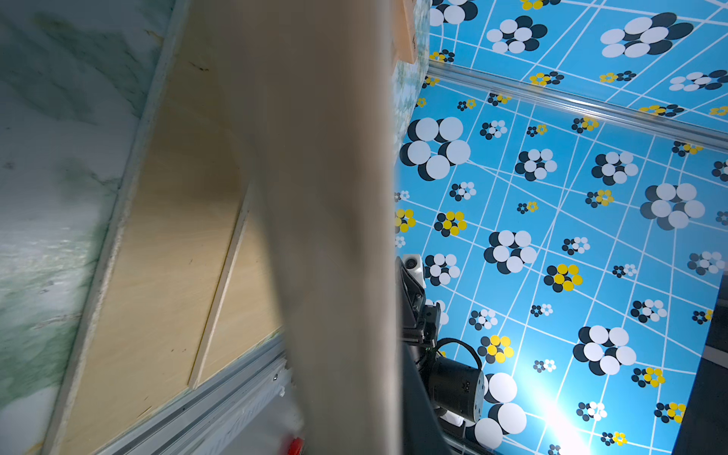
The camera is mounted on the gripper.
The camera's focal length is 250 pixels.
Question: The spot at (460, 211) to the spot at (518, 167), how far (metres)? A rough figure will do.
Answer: Roughly 0.22 metres

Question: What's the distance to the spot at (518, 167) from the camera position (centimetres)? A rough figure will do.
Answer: Roughly 81 centimetres

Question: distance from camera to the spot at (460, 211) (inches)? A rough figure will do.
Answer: Roughly 33 inches

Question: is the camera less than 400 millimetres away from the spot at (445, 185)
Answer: No

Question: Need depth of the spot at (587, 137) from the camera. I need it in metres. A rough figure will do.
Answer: Roughly 0.78 metres

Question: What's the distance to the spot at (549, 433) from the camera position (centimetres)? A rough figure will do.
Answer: Roughly 71 centimetres

